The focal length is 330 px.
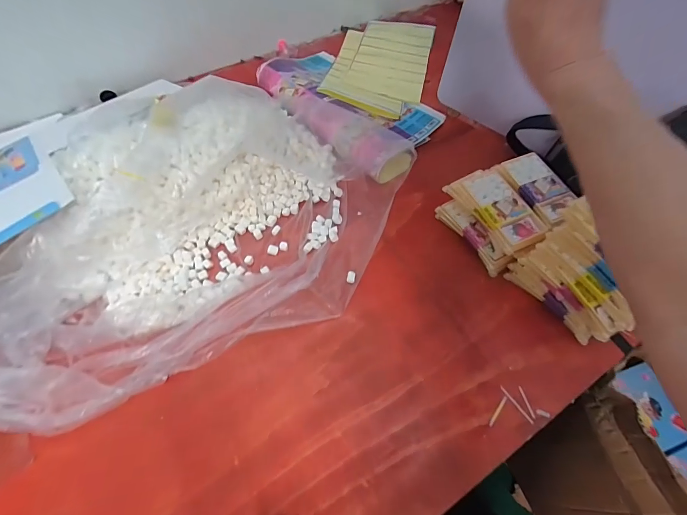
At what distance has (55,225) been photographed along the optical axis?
447mm

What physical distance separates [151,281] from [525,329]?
53.7cm

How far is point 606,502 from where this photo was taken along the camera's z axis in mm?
478

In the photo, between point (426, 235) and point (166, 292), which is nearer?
point (166, 292)

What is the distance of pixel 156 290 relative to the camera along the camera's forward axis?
464 mm

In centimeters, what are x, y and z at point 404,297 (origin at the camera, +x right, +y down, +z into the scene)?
(9.0, 5.9, 48.8)

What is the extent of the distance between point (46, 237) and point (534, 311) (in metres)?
0.682

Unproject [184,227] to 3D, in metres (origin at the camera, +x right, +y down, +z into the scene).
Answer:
(-0.236, -0.044, 0.489)

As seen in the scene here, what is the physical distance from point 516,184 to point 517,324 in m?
0.217

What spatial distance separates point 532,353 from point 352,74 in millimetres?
653

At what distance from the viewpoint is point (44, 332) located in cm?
41.7

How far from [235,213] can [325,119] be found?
0.247 metres

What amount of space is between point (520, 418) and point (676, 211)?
11.72 inches

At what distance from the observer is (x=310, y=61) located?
0.744 meters

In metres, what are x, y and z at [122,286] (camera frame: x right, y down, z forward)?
(-0.309, 0.041, 0.462)

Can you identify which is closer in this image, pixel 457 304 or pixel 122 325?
pixel 122 325

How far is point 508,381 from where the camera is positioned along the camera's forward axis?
17.21 inches

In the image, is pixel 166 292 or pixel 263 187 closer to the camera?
pixel 166 292

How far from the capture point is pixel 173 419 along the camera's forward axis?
39.9 centimetres

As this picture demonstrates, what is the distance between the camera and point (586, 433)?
0.484 meters

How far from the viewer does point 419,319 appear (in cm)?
47.2
